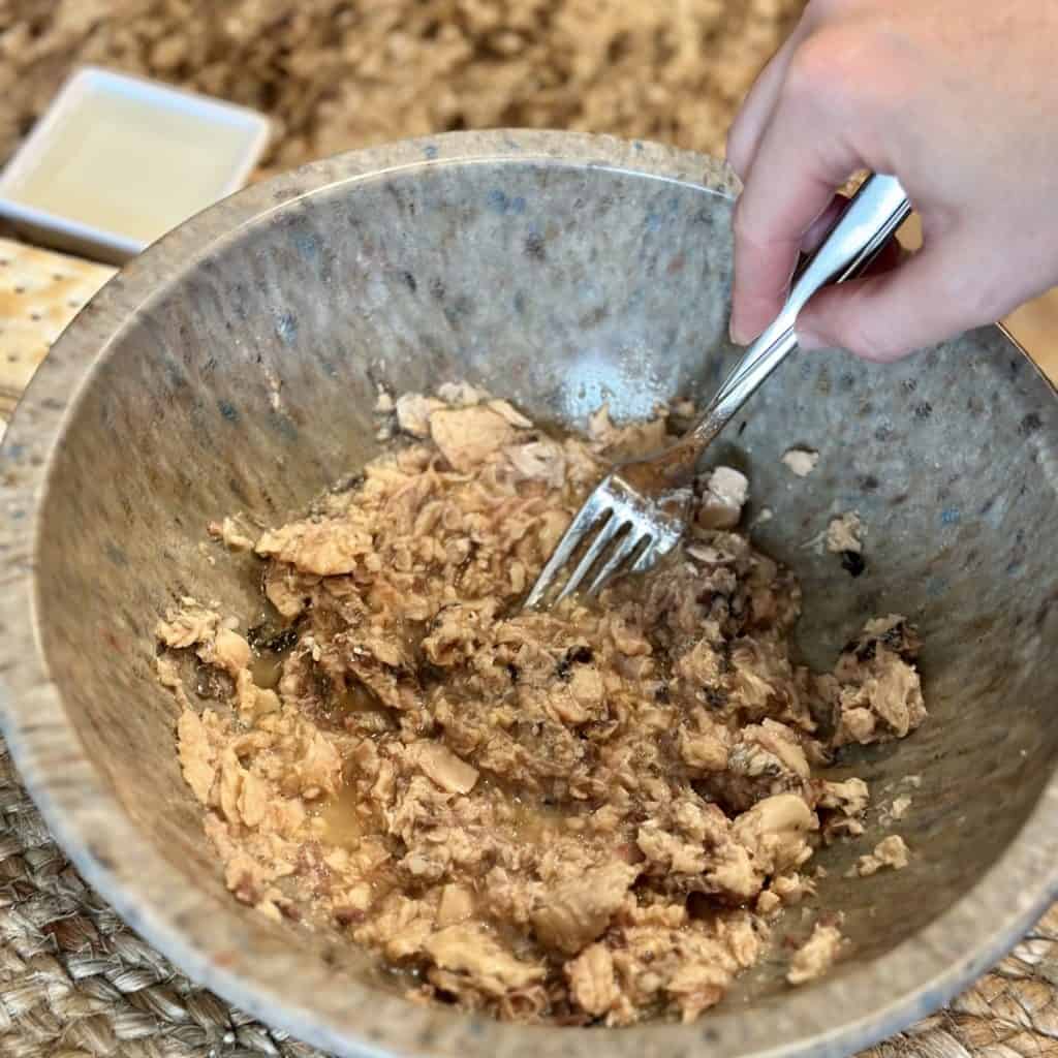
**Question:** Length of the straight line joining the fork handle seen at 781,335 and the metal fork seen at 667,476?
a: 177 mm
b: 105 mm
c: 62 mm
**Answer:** c

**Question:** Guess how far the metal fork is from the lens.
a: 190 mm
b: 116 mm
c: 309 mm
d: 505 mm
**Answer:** d

